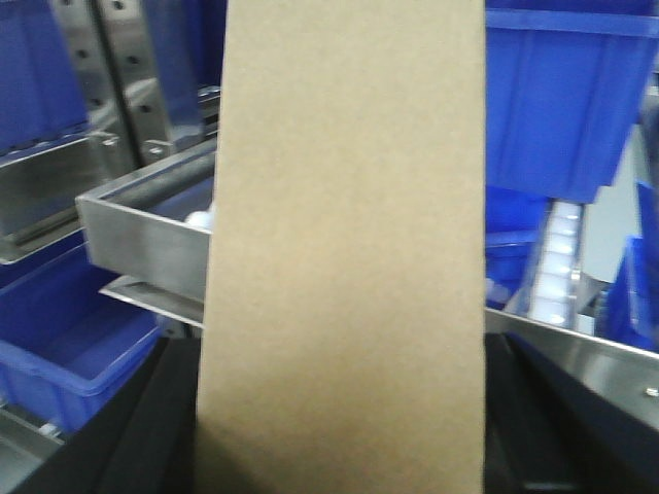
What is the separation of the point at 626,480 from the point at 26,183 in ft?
2.085

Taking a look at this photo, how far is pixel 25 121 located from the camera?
62.2cm

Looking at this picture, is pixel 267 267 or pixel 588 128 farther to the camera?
pixel 588 128

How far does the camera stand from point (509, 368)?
9.4 centimetres

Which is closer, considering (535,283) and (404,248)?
(404,248)

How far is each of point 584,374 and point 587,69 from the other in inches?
10.67

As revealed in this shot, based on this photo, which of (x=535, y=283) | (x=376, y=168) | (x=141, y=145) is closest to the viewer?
(x=376, y=168)

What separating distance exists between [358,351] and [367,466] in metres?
0.019

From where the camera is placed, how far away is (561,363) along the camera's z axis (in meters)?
0.352

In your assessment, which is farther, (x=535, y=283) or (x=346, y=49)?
(x=535, y=283)

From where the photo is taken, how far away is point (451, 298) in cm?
8.6

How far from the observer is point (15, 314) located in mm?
935

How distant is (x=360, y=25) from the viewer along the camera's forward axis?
0.091 meters

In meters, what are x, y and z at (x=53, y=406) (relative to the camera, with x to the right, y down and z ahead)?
(-0.463, 0.296, 0.859)

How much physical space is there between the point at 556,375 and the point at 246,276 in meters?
0.056

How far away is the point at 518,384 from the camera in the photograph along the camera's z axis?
0.089 m

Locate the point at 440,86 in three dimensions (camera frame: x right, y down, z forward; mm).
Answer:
(19, -25, 88)

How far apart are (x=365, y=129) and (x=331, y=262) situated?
0.075 ft

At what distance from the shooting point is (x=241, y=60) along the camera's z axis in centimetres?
9.3

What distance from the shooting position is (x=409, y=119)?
0.085 m

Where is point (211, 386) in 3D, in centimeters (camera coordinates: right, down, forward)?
(-2.0, 2.7, 8.7)

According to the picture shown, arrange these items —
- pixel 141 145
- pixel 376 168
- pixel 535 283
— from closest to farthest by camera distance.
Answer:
pixel 376 168 → pixel 535 283 → pixel 141 145
